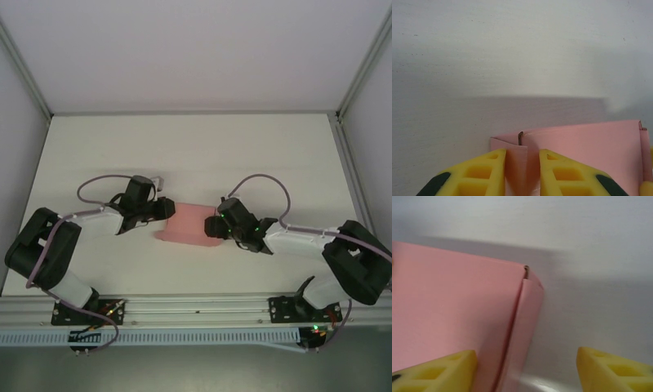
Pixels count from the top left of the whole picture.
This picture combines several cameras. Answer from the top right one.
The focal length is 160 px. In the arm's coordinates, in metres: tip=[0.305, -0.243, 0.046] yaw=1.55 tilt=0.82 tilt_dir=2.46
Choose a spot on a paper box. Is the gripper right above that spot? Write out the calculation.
Paper box: pixel (583, 140)
Going straight down, the gripper lands at: (524, 157)
Error right in the picture ≈ 0.044 m
Error up in the picture ≈ 0.007 m
Picture right, in the arm's axes = (cos(yaw), sin(yaw)) = (cos(1.55), sin(1.55)) = (0.021, 1.000)
Picture up, in the arm's axes = (-sin(yaw), cos(yaw)) = (-1.000, 0.021)
Move = error right × picture right + error up × picture up = 0.044 × (0.021, 1.000) + 0.007 × (-1.000, 0.021) = (-0.006, 0.044) m
New position = tip + move = (0.305, -0.243) + (-0.006, 0.044) = (0.299, -0.199) m
Distance to move = √((-0.006)² + 0.044²) = 0.044 m
Lined up (within 0.02 m)? 0.044 ≥ 0.02, so no
